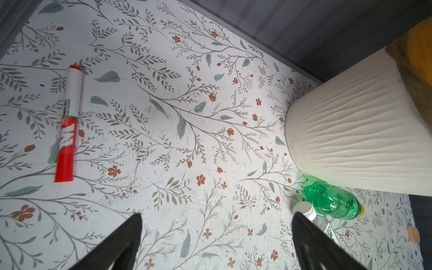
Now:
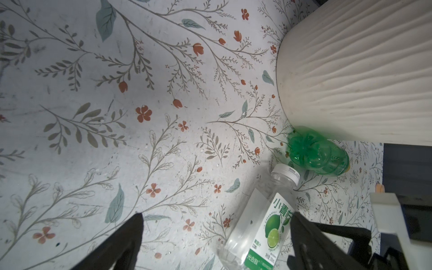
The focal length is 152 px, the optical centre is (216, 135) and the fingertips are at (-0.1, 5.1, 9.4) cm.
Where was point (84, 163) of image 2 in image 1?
[169, 215]
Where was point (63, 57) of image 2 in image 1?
[162, 152]
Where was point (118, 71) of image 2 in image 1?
[187, 155]
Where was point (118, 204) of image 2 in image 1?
[187, 244]
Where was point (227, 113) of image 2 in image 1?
[252, 172]
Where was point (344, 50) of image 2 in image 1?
[331, 129]
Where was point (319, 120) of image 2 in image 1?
[323, 173]
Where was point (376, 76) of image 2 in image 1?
[354, 148]
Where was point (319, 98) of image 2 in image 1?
[320, 158]
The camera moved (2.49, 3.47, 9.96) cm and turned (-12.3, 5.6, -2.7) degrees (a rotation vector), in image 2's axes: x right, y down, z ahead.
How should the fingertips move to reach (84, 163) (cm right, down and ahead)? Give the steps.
In image 1: (169, 215)
Lens distortion: small
Without the rotation = (169, 215) rotated by (12.3, -5.6, 2.7) degrees = (154, 177)
Disparity in x = 154 - 84 = 70 px
Pixels from centre = 154 - 216 = -62 px
Depth = (focal length * move right - pixels from centre * move ahead) / disparity = (152 * 2.49 - (-62) * 9.96) / 70 = (378.48 - (-617.52)) / 70 = 996 / 70 = 14.2 cm
Right of the camera ~ -12.4 cm
Down from the camera ~ 2.4 cm
Offset = (right, down, depth) - fingertips = (-12.4, 2.4, 14.2) - (-0.1, 5.1, 9.4) = (-12.3, -2.7, 4.8) cm
Between the fingers? no
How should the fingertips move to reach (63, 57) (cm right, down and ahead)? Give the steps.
In image 1: (162, 152)
Lens distortion: small
Without the rotation = (162, 152) rotated by (12.3, -5.6, 2.7) degrees = (145, 116)
Disparity in x = 145 - 63 = 82 px
Pixels from centre = 145 - 216 = -71 px
Depth = (focal length * move right - pixels from centre * move ahead) / disparity = (152 * 2.49 - (-71) * 9.96) / 82 = (378.48 - (-707.16)) / 82 = 1085.64 / 82 = 13.2 cm
Right of the camera ~ -13.3 cm
Down from the camera ~ -6.4 cm
Offset = (right, down, depth) - fingertips = (-13.3, -6.4, 13.2) - (-0.1, 5.1, 9.4) = (-13.2, -11.5, 3.8) cm
Between the fingers? no
